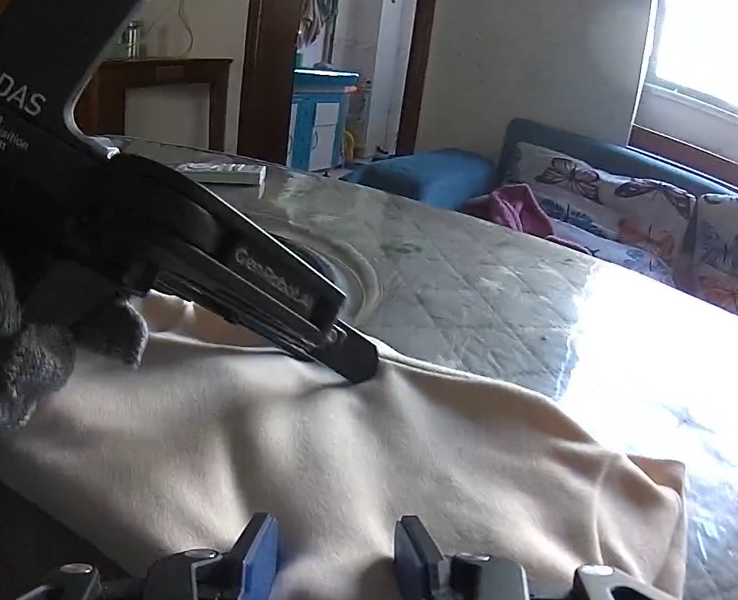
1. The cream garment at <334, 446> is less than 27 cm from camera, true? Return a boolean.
true
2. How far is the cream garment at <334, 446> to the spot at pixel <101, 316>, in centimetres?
Around 9.2 cm, point to point.
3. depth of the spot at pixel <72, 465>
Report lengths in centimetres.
Maybe 16.3 cm.
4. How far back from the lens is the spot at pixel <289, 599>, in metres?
The depth is 0.126 m.
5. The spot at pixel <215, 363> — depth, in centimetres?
Maybe 22.5 cm.
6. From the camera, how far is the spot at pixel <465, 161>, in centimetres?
It's about 172.2 cm away.
